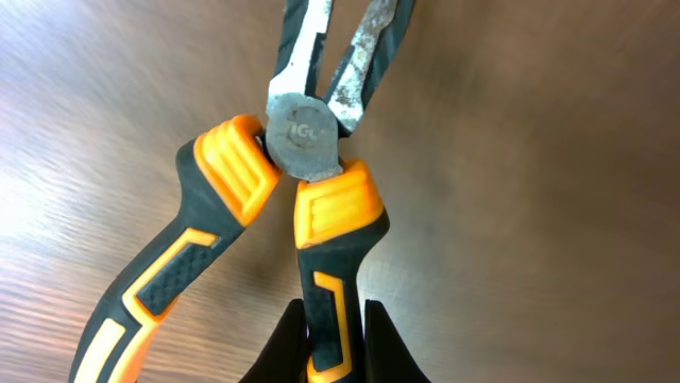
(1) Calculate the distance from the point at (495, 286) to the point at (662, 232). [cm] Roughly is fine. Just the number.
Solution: 7
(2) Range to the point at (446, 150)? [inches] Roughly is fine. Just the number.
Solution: 5
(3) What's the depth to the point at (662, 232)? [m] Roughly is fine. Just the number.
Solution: 0.14
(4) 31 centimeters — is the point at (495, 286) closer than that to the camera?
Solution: Yes.
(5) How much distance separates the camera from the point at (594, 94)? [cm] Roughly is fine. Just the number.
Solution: 11
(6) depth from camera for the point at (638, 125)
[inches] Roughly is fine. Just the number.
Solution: 5
